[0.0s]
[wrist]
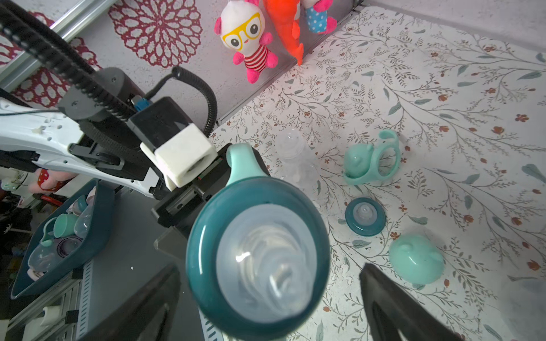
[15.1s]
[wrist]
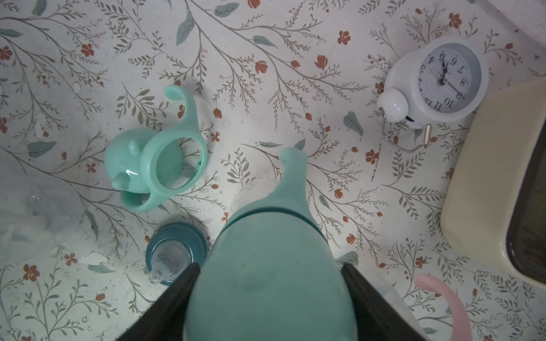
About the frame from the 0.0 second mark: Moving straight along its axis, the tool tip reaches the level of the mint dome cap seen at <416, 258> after 129 mm.
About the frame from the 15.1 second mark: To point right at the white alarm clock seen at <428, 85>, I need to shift 166 mm right and 70 mm up.
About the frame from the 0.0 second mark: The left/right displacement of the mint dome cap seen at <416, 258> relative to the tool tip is 207 mm right.
